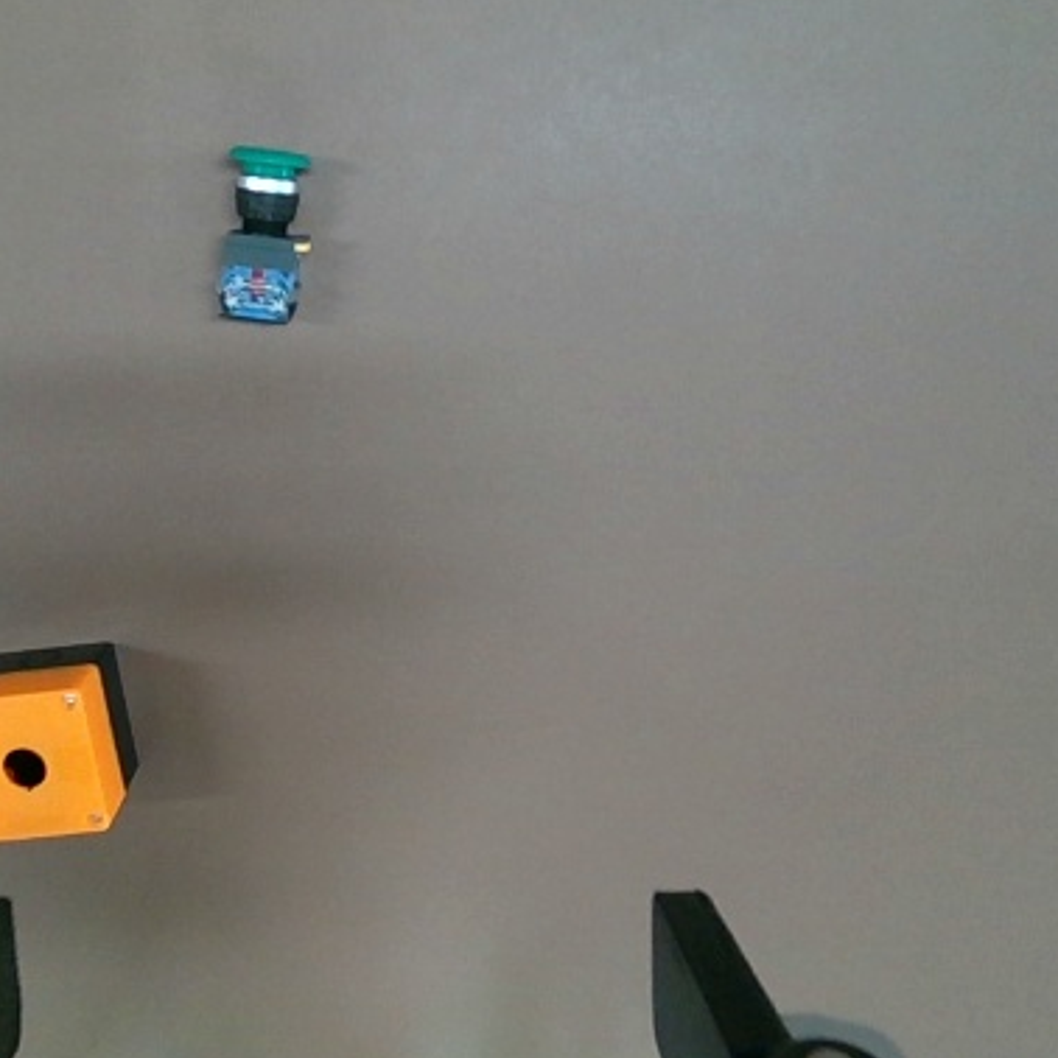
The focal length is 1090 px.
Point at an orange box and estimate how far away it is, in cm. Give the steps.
Location: (37, 726)
Edges: (27, 654), (50, 835)
Apparent size = √((50 − 27)² + (835 − 654)²) = 182 px
Real size ≈ 9.2 cm
Distance from the camera = focal length × real size / apparent size = 1090 × 9.2 / 182 = 55.1 cm
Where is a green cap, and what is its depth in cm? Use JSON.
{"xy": [261, 163], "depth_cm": 49.4}
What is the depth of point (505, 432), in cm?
55.1
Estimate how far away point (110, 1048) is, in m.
0.65
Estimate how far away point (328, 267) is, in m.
0.53
